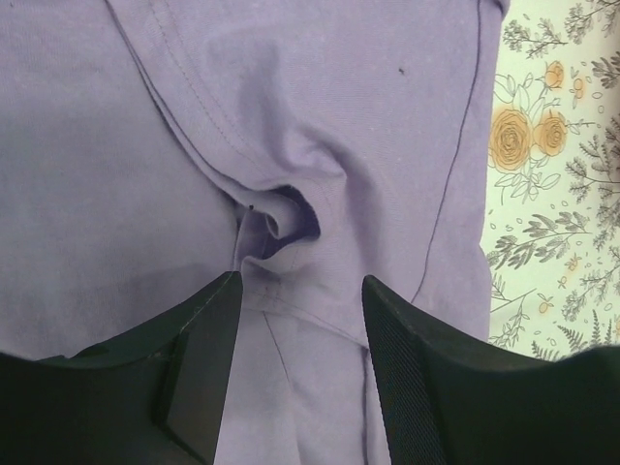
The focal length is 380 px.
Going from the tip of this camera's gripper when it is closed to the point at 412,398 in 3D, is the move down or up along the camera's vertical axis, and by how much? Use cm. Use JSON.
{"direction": "down", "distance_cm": 1.7}

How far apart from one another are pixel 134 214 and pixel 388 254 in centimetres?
11.8

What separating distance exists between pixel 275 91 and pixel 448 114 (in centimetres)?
10.9

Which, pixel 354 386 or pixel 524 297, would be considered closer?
pixel 354 386

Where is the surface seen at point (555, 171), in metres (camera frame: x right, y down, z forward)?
(0.176, -0.045, 0.261)

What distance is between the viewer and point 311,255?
166 millimetres

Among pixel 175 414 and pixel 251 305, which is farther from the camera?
pixel 251 305

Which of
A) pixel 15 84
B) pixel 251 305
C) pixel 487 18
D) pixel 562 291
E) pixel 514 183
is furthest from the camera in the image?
pixel 562 291

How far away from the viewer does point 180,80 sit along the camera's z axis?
0.472 ft

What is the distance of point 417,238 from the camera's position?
0.204 m

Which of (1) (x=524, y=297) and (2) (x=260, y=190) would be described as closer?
(2) (x=260, y=190)

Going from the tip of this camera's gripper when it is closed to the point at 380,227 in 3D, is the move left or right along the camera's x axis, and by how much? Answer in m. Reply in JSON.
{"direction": "right", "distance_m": 0.039}

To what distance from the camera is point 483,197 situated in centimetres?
23.1

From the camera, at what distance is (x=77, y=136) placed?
0.134m

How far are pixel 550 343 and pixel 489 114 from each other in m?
0.182

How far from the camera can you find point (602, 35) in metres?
0.262

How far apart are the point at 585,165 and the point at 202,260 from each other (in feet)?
0.917

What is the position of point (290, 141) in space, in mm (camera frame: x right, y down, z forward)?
(-5, -38, 154)

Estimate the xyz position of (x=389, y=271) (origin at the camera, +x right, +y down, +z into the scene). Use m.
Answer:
(0.045, 0.018, 0.196)

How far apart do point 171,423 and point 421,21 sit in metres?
0.215

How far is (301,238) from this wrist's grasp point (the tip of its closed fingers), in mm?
19

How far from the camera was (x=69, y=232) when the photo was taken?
0.138m

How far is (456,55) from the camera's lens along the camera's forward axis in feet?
0.689

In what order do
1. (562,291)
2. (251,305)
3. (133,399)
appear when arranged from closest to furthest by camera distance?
(133,399)
(251,305)
(562,291)

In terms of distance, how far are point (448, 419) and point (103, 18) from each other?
6.26 inches

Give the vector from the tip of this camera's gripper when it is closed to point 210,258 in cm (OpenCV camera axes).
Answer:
(-3.8, -0.9, 1.2)

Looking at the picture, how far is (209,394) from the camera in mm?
103
